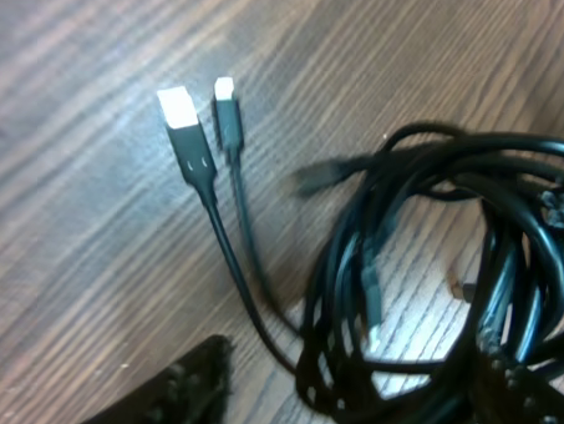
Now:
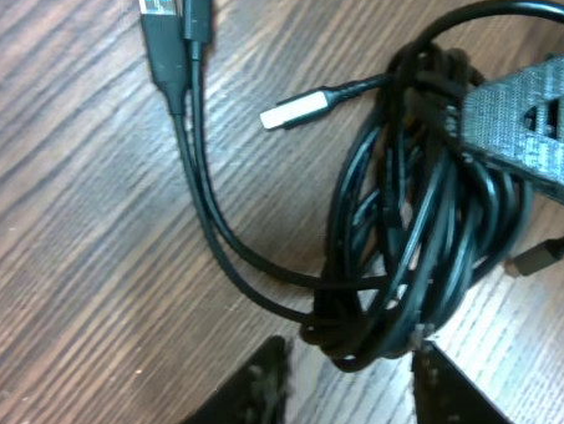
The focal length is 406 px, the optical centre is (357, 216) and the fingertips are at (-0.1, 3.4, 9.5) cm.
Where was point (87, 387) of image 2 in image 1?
[73, 379]
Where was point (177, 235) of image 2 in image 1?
[169, 234]
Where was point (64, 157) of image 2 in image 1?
[66, 158]
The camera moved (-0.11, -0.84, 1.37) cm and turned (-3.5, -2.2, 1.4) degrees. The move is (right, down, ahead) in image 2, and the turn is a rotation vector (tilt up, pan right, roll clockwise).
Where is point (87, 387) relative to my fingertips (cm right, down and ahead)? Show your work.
In image 1: (73, 379)
Lens distortion: small
Without the rotation = (73, 379) rotated by (3.5, 2.2, -1.4) degrees = (105, 354)
Shift in y = 354 - 387 = -33 px
Pixels from centre = 354 - 216 = 138 px
Depth = (focal length × move down - pixels from centre × move ahead) / shift = (406 × (-0.84) - 138 × 1.37) / (-33) = (-341.04 - 189.06) / (-33) = -530.1 / (-33) = 16.1 cm
Right of the camera ≈ -10.8 cm
Down from the camera ≈ 6.9 cm
Offset = (right, down, depth) - fingertips = (-10.8, 6.9, 16.1) - (-0.1, 3.4, 9.5) = (-10.7, 3.5, 6.6) cm
Between the fingers? no
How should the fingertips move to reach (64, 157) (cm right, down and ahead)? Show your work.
In image 1: (66, 158)
Lens distortion: small
Without the rotation = (66, 158) rotated by (3.5, 2.2, -1.4) degrees = (85, 141)
Shift in x = 85 - 64 = 21 px
Pixels from centre = 85 - 357 = -272 px
Depth = (focal length × move right - pixels from centre × move ahead) / shift = (406 × (-0.11) - (-272) × 1.37) / 21 = (-44.66 - (-372.64)) / 21 = 327.98 / 21 = 15.6 cm
Right of the camera = (x - centre x) × depth / focal length = (64 - 357) × 15.6 / 406 = -11.3 cm
Down from the camera = (y - centre y) × depth / focal length = (157 - 216) × 15.6 / 406 = -2.3 cm
Offset = (right, down, depth) - fingertips = (-11.3, -2.3, 15.6) - (-0.1, 3.4, 9.5) = (-11.2, -5.7, 6.1) cm
Between the fingers? no
